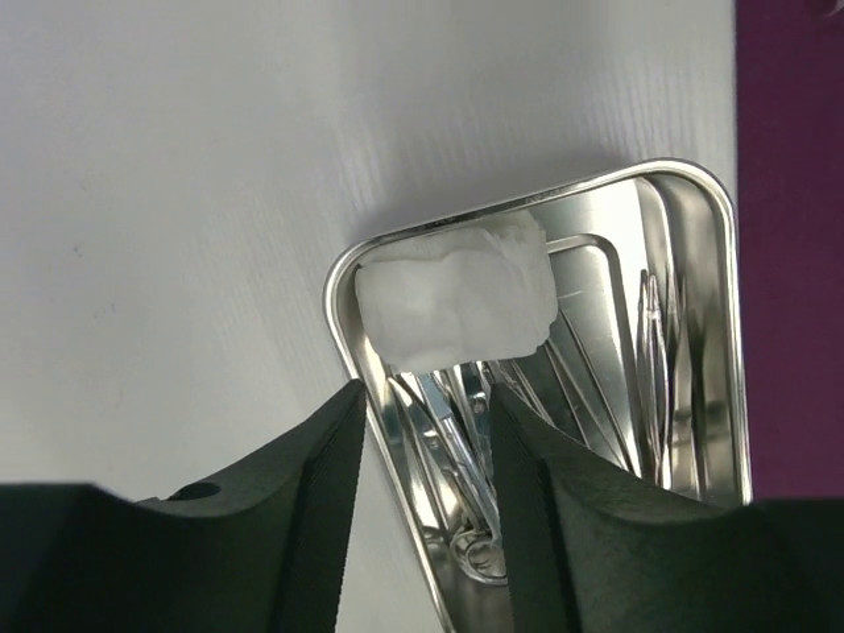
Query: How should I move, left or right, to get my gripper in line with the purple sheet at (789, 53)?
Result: right
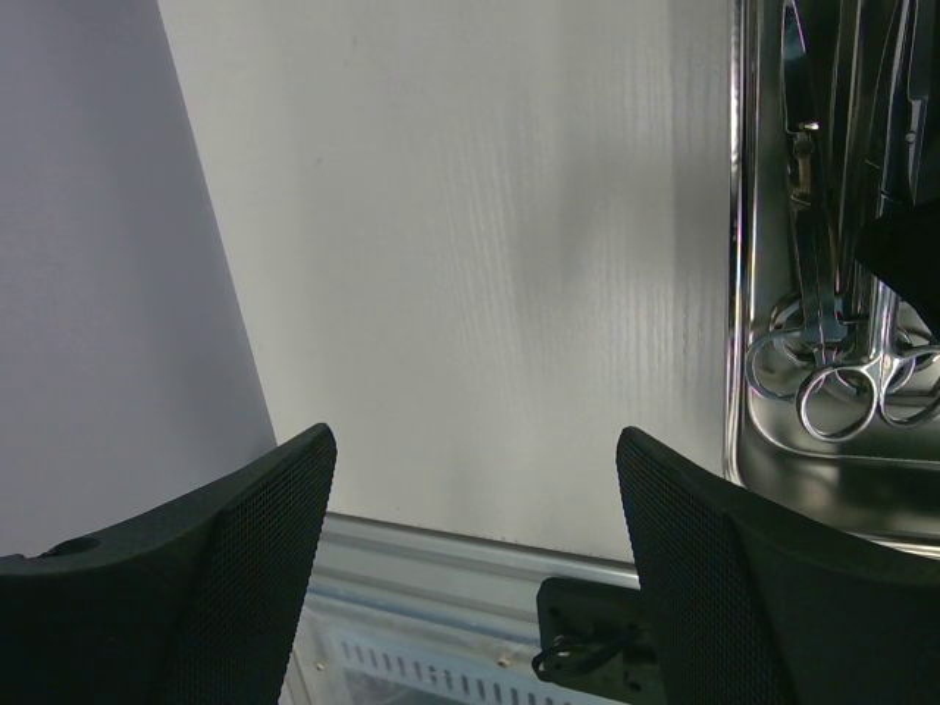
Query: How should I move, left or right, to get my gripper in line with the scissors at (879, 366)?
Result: right
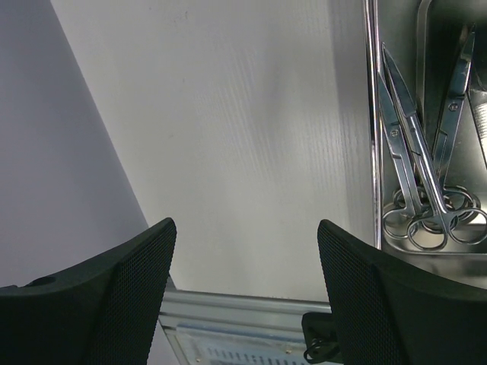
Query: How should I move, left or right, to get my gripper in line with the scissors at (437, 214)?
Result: right
